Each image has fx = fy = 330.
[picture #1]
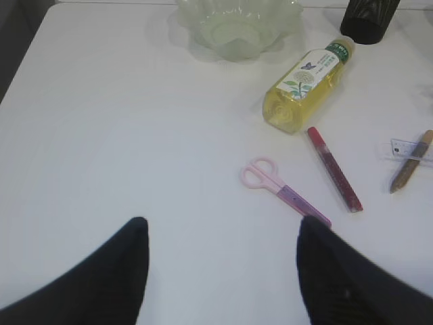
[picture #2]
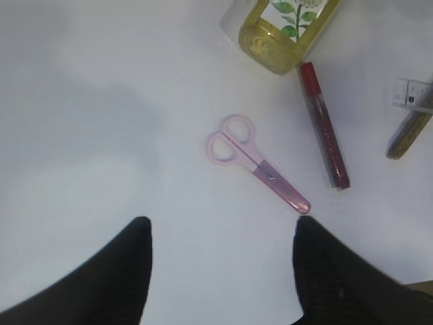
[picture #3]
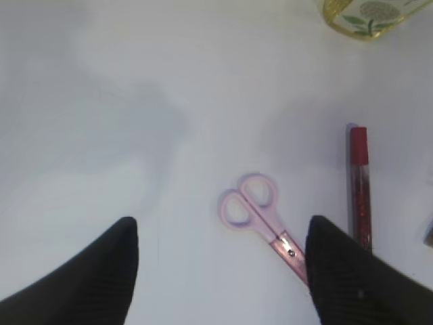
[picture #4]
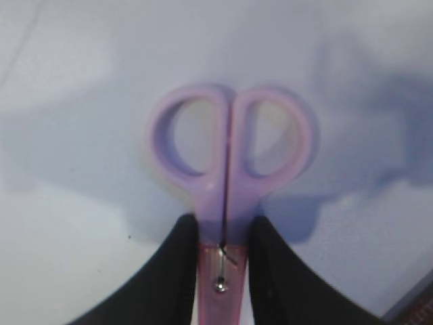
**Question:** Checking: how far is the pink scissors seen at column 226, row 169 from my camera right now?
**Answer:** about 10.5 cm

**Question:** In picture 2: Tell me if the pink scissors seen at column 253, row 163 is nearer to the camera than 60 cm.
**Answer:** yes

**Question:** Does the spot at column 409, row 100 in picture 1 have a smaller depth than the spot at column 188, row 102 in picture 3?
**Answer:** no

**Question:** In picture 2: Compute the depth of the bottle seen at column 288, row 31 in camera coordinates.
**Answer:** about 27.6 cm

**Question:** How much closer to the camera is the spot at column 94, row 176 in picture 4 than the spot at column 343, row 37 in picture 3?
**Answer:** 19.0 cm

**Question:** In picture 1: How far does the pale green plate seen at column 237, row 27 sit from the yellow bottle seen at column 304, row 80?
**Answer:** about 24.3 cm

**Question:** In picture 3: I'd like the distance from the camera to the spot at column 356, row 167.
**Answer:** about 28.2 cm

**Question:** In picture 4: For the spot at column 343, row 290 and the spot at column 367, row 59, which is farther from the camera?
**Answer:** the spot at column 343, row 290

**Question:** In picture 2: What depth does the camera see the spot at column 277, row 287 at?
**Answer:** about 33.0 cm

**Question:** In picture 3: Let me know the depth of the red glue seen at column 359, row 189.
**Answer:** about 28.0 cm

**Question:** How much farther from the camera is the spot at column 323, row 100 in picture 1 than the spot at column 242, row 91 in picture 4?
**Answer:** 37.4 cm

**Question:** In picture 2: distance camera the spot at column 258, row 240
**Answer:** about 32.9 cm

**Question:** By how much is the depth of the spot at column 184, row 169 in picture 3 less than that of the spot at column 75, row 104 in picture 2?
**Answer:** 4.4 cm

